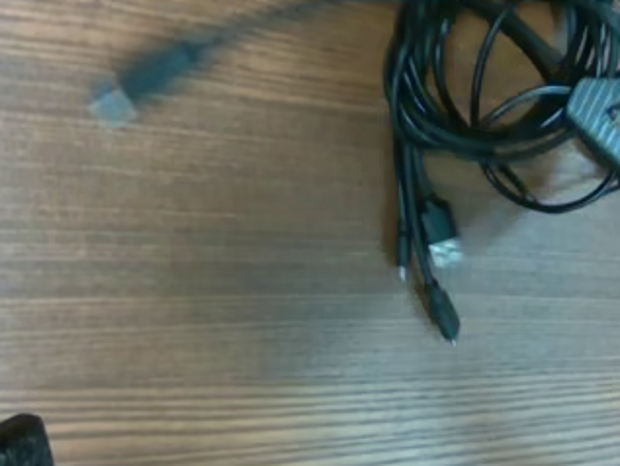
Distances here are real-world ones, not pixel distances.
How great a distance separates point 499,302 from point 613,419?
0.452ft

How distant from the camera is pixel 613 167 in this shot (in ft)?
0.729

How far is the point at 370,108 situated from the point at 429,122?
0.025m

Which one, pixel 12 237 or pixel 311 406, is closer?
pixel 12 237

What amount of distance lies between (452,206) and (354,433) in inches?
4.70

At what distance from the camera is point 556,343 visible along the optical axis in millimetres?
335

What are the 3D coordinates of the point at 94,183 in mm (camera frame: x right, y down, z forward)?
(-74, -17, 227)

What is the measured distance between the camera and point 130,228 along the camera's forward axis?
23.6 centimetres

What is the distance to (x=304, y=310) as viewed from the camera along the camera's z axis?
0.273m

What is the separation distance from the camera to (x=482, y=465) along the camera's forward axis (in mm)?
347

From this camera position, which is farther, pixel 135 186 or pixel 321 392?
pixel 321 392

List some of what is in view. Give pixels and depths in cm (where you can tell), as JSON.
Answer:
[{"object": "cables", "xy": [489, 63]}, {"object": "loose plug", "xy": [137, 79], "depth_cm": 22.0}]

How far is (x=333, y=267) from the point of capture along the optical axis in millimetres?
271

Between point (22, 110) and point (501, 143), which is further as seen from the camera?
point (501, 143)

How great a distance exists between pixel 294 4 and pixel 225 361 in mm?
144

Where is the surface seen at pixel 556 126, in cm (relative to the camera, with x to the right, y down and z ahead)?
(11.0, -4.7, 27.3)

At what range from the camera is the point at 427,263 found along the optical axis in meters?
0.283

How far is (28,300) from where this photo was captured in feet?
0.765
